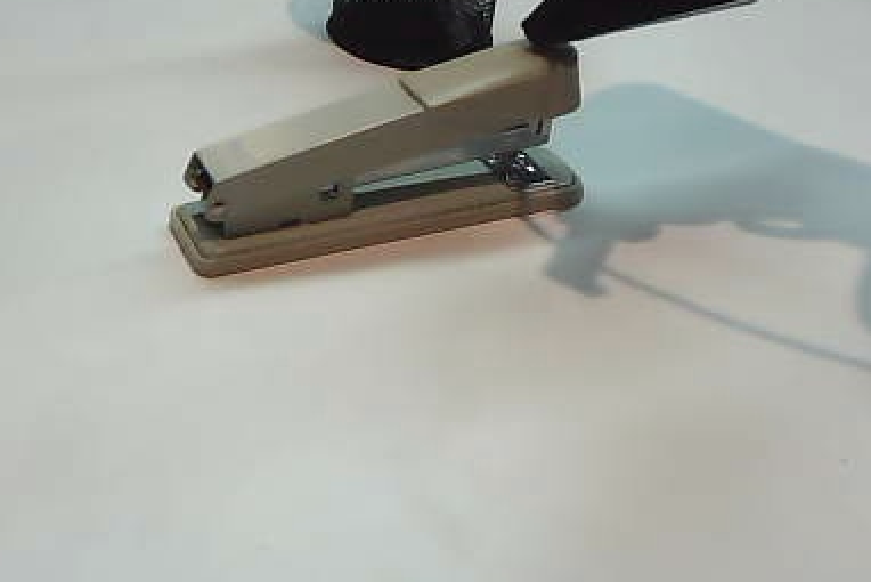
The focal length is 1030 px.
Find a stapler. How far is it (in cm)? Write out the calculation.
Position in the image: (434, 151)
Edges: (199, 191), (551, 123)
Size in the image = √((551 − 199)² + (191 − 123)²) = 359 px
True size ≈ 13.4 cm
Distance from the camera = focal length × true size / size in the image = 1030 × 13.4 / 359 = 38.4 cm
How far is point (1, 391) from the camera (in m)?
0.29
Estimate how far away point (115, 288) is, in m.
0.34
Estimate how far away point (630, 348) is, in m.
0.34
